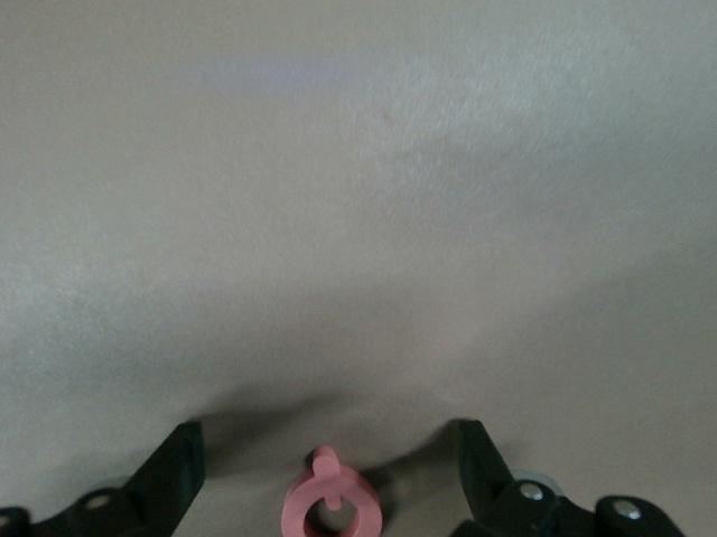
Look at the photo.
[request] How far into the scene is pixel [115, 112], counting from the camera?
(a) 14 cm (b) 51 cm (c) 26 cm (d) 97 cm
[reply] (a) 14 cm
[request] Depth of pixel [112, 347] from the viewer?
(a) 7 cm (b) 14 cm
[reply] (b) 14 cm
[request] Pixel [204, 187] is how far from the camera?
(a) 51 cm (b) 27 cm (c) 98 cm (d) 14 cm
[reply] (d) 14 cm
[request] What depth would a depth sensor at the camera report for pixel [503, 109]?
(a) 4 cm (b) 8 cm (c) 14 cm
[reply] (c) 14 cm
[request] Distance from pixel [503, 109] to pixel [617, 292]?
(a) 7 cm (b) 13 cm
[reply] (a) 7 cm
